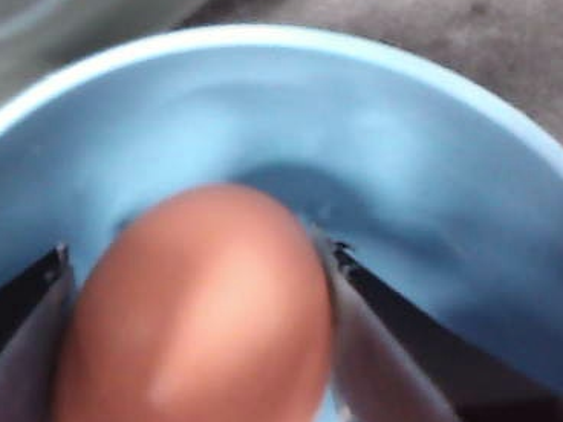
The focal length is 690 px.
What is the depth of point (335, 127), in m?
0.12
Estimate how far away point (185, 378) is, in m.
0.10
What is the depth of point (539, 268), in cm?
10.6
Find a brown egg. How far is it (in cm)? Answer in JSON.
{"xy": [199, 338], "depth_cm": 9.8}
